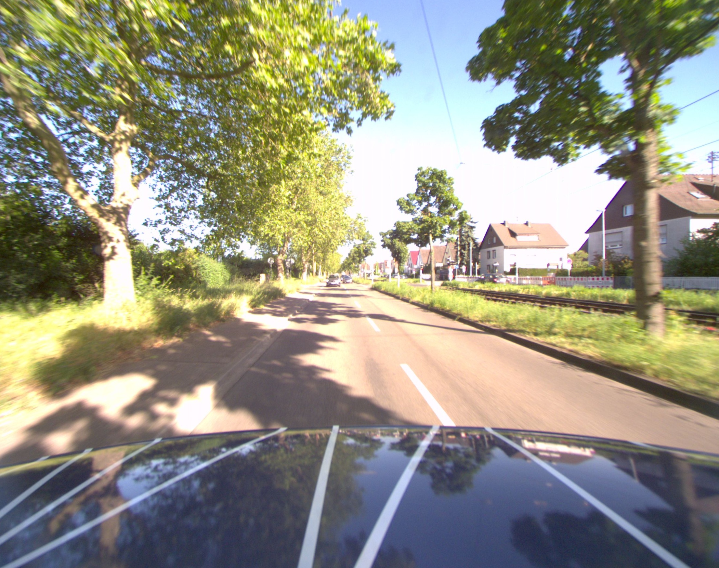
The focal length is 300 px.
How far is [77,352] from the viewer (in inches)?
180

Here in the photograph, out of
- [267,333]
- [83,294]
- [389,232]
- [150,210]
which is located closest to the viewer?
[267,333]

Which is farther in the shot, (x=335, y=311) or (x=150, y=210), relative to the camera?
(x=335, y=311)

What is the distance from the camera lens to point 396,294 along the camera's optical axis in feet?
68.2

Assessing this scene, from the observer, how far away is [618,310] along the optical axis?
13629 mm

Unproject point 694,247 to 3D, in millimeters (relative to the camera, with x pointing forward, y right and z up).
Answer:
(24329, 24990, 2732)

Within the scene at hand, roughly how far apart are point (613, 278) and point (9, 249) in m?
38.2

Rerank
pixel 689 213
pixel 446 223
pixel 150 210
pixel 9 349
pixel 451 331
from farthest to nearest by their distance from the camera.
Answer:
pixel 689 213
pixel 446 223
pixel 150 210
pixel 451 331
pixel 9 349

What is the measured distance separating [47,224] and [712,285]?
36752 mm

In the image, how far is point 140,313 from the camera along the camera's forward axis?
20.8 ft

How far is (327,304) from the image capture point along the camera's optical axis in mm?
16399

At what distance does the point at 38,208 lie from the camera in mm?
9864

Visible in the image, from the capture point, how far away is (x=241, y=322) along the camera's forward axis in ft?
31.4

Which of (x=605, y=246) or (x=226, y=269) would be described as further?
(x=605, y=246)

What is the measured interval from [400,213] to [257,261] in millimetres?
32278

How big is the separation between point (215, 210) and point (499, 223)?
192 feet

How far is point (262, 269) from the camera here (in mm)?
42732

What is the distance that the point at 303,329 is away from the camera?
8.96 metres

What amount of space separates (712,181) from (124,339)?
1919 inches

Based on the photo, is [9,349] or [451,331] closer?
[9,349]

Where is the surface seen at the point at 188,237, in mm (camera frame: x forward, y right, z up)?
(10011, -6110, 1660)

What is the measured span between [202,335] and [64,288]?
7548 mm

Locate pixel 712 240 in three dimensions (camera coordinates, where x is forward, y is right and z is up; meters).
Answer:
(24.85, 26.78, 3.39)
